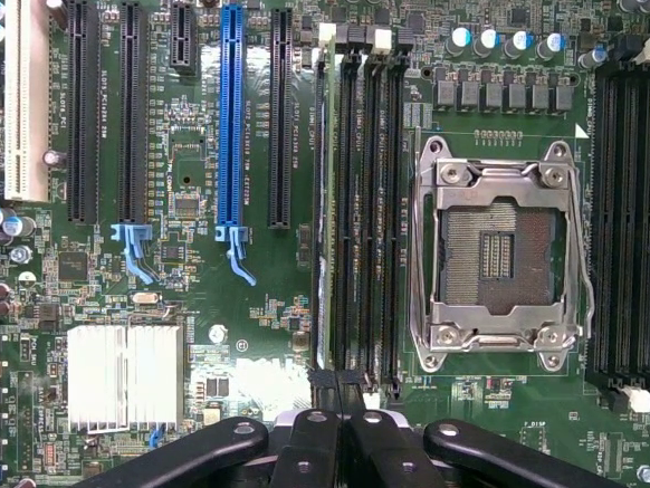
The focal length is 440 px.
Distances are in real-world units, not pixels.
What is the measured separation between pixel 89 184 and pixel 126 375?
80 mm

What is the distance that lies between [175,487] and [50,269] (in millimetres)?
139

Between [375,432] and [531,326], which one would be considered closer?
[375,432]

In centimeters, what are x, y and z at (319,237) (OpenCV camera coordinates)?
(-0.2, -0.3, 18.6)

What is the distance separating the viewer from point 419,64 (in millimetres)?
192

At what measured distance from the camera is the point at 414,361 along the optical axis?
0.194 m

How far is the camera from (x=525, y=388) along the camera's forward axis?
19.8 centimetres

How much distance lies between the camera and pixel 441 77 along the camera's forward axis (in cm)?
19.3

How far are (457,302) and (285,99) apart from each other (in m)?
0.114

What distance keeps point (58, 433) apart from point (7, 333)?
0.048 m

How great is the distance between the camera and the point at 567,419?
0.200m

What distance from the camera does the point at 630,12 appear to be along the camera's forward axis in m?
0.199

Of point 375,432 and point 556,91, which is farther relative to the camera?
point 556,91

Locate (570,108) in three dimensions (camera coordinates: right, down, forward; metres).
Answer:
(0.107, -0.059, 0.192)

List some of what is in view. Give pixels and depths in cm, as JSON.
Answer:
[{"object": "motherboard", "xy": [240, 86], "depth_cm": 18.2}, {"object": "empty CPU socket", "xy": [498, 252], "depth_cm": 19.4}]

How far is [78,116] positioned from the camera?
0.585 feet

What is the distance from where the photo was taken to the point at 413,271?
0.192 meters
